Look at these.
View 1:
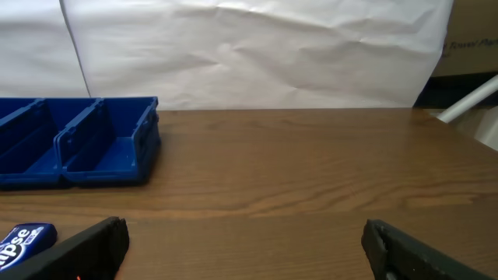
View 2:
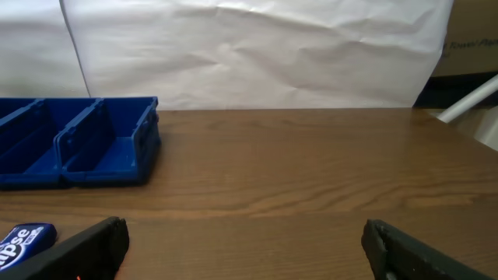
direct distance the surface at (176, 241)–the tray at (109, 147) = 255 millimeters
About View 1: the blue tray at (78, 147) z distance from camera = 365 millimeters
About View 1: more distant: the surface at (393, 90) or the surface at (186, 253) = The surface at (393, 90)
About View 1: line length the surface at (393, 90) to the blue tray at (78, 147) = 681 millimeters
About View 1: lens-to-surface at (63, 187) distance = 364 millimeters
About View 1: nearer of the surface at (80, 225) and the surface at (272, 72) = The surface at (80, 225)
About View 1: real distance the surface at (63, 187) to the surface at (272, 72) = 449 millimeters
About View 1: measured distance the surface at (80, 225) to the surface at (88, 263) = 291 millimeters
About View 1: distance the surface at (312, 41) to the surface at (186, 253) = 486 millimeters
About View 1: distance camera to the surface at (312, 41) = 553 millimeters
